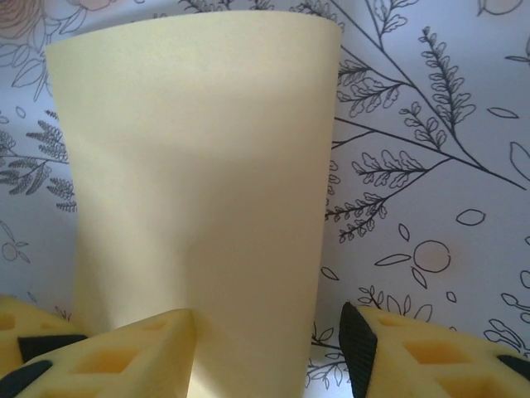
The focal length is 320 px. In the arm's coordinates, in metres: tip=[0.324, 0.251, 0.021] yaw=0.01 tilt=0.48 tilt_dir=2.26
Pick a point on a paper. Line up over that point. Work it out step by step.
Paper: at (197, 122)
Spot straight below the gripper: (271, 322)
Offset right in the picture ≈ -0.017 m
Offset up in the picture ≈ 0.057 m
Picture right, in the arm's axes = (cos(yaw), sin(yaw)) = (cos(0.01), sin(0.01)) = (1.000, 0.010)
Picture up, in the arm's axes = (-sin(yaw), cos(yaw)) = (-0.010, 1.000)
Move = offset right * picture right + offset up * picture up = -0.017 * (1.000, 0.010) + 0.057 * (-0.010, 1.000) = (-0.018, 0.057) m
Target = tip + move = (0.324, 0.251) + (-0.018, 0.057) = (0.306, 0.308) m
Distance to move = sqrt((-0.018)^2 + 0.057^2) = 0.060 m
Lined up to begin with (within 0.02 m)? 0.060 >= 0.02, so no
